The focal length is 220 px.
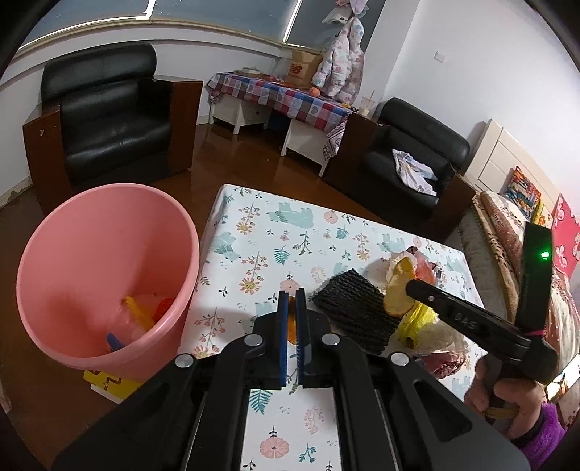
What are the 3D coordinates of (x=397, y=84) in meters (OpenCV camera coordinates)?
(0.915, -1.324, 1.418)

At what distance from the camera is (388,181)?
3.954 ft

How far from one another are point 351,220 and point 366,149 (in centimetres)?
108.7

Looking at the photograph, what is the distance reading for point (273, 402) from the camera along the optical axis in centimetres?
15.0

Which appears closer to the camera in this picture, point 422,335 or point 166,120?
point 422,335

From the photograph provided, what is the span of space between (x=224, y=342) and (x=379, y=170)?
51.25 inches

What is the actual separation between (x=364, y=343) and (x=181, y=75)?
201.0 cm

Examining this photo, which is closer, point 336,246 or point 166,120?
point 336,246

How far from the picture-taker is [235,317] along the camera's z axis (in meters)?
0.197

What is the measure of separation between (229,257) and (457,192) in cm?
132.5

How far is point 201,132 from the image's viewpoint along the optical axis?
5.438ft

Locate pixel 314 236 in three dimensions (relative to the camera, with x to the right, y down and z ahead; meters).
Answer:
(0.032, -0.004, 0.313)

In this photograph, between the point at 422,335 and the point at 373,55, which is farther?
the point at 373,55

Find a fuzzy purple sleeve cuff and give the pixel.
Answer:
(542, 431)

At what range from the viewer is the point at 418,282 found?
0.668 feet

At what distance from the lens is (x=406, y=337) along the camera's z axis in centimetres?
22.0

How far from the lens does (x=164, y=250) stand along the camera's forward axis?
0.848 ft

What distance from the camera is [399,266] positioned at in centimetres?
22.3
